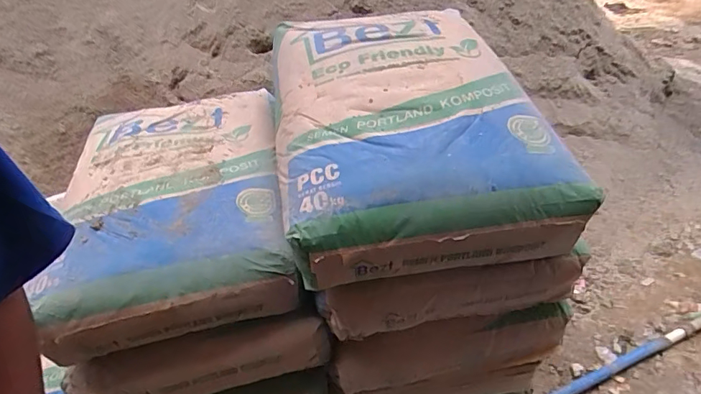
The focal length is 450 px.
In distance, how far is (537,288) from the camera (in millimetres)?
614

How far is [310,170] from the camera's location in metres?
0.54

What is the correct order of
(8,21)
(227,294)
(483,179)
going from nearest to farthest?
(483,179), (227,294), (8,21)

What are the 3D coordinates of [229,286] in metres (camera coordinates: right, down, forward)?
(-0.151, 0.112, 0.564)

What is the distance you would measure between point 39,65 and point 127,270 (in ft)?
3.63

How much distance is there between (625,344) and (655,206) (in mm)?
546

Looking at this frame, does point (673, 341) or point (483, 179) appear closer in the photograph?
point (483, 179)

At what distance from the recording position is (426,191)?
19.90 inches

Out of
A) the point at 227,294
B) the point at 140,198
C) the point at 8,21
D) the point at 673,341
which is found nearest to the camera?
the point at 227,294

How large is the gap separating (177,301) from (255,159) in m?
0.25

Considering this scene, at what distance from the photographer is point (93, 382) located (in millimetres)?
602

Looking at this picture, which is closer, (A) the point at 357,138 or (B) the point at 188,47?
(A) the point at 357,138

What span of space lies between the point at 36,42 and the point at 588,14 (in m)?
1.79

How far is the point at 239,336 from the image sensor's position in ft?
1.98

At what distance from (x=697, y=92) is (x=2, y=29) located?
2.71 meters

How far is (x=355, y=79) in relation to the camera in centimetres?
64.8

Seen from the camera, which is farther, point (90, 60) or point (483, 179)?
point (90, 60)

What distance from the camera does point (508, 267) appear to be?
582 mm

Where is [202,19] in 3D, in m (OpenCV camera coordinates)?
(-0.457, -0.547, 1.388)

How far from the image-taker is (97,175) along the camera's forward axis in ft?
2.28

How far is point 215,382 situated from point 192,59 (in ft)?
3.47

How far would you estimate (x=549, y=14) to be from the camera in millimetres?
1477

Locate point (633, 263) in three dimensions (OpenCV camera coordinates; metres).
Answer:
(0.808, 0.190, 1.288)
